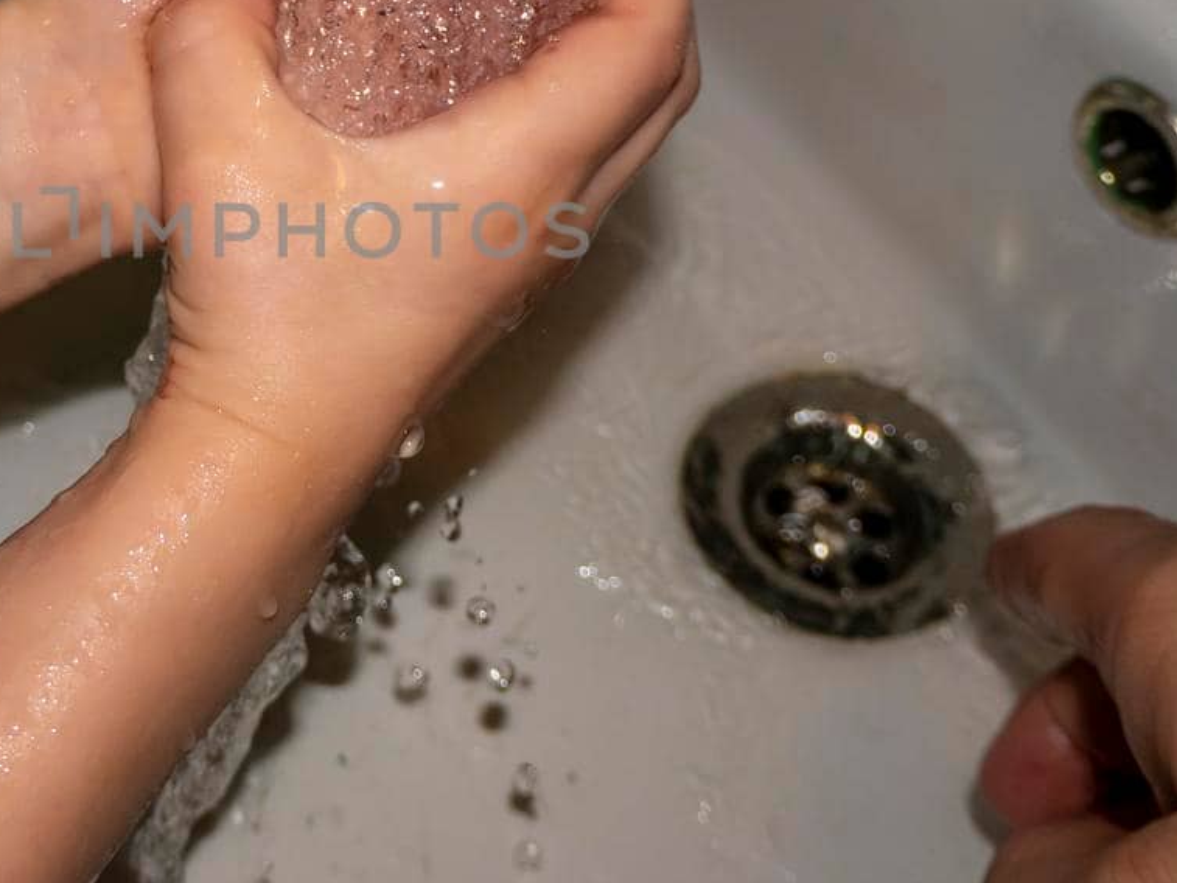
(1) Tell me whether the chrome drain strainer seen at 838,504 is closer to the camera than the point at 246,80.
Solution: no
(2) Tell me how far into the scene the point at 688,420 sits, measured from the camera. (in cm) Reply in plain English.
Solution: From the viewpoint of this photo, the point at 688,420 is 59.9 cm away.
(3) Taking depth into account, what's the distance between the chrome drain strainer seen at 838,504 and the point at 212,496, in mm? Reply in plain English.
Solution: The distance from the chrome drain strainer seen at 838,504 to the point at 212,496 is 206 mm.
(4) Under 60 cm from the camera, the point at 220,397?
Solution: yes
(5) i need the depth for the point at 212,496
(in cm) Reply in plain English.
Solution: The point at 212,496 has a depth from the camera of 43.0 cm.
